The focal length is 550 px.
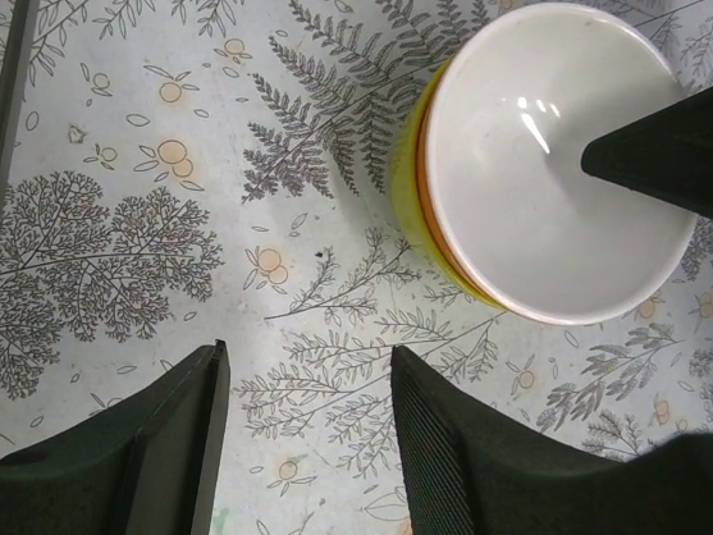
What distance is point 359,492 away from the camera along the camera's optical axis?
0.255 metres

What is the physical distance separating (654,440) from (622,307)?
15.9 cm

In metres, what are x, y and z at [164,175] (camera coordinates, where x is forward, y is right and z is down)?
(0.220, -0.078, -0.037)

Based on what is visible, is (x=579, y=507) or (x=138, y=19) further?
(x=138, y=19)

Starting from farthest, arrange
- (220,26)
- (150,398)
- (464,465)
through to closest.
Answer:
1. (220,26)
2. (150,398)
3. (464,465)

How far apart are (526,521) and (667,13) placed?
1.166 ft

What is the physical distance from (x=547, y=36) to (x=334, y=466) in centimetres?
20.0

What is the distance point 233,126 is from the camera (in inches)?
9.08

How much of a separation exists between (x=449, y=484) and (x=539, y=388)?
0.750ft

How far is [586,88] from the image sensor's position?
23.8cm

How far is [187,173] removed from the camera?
0.223m

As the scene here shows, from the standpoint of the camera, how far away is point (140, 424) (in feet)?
0.280

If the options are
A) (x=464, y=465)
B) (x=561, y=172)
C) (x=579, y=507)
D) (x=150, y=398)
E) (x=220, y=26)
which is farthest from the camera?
(x=561, y=172)

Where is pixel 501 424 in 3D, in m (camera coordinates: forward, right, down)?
(0.092, 0.024, 0.026)

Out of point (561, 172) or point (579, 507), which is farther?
point (561, 172)

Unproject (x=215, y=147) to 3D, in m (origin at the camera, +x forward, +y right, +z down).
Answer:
(0.228, -0.059, -0.050)

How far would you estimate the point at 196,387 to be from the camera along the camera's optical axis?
0.107 m

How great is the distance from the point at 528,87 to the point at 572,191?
5.1 cm

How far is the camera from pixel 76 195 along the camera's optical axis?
0.207 meters

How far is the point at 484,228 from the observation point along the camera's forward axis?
9.70 inches

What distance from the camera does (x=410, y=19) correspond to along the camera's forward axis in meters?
0.262

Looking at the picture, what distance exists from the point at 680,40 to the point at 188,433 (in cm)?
35.3

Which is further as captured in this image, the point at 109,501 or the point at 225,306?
the point at 225,306
